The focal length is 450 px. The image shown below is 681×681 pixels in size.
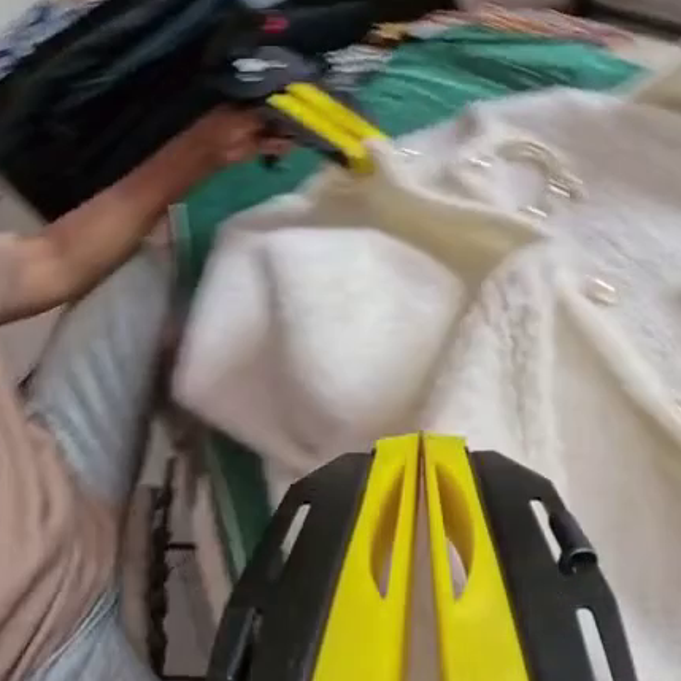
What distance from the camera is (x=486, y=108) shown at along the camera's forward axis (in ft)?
1.836

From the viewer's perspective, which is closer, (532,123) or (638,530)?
(638,530)

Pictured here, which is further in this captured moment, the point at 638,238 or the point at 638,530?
the point at 638,238

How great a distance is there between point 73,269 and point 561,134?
65.0 cm

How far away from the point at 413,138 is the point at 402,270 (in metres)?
0.323

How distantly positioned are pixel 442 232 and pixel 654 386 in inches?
9.47

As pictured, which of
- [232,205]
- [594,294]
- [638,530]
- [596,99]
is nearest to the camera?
[638,530]

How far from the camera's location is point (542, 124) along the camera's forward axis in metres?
0.501

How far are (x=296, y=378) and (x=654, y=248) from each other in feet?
1.086

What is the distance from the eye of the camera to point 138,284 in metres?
0.651

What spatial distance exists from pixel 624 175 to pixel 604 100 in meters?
0.144

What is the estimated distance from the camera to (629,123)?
0.430m

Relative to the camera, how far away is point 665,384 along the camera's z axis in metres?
0.260

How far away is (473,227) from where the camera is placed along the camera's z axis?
402 mm

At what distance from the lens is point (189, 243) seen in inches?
27.90

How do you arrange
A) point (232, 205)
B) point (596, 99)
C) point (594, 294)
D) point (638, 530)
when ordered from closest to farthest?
point (638, 530) → point (594, 294) → point (596, 99) → point (232, 205)

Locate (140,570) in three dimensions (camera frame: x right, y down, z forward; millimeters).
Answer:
(-297, 300, 550)

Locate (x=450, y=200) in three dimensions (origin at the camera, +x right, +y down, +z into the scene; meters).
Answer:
(0.099, -0.137, 0.419)

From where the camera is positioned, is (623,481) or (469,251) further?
(469,251)

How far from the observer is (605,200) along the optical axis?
1.317ft

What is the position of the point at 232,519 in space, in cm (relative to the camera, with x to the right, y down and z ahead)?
(-9.5, 14.4, 35.1)

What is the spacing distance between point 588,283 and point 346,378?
217mm

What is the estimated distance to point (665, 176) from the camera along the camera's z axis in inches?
14.91
